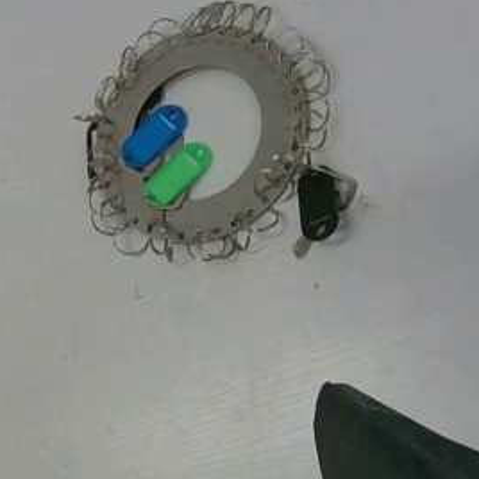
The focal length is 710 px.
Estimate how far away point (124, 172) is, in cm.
45.6
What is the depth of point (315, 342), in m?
0.385
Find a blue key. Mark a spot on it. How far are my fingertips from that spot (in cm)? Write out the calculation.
Where the fingertips would meet: pixel (121, 394), depth ≈ 14.9 cm
Blue key: pixel (152, 138), depth ≈ 44.6 cm
Ahead = object depth - fingertip depth = 44.6 - 14.9 = 29.7 cm
Right of the fingertips ≈ 1.4 cm
Down from the fingertips ≈ -12.4 cm
Straight-line distance = √(ahead² + right² + down²) = √(29.7² + 1.4² + (-12.4)²) = 32.2 cm
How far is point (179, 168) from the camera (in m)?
0.435
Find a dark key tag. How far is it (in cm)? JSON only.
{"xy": [322, 204], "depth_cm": 38.3}
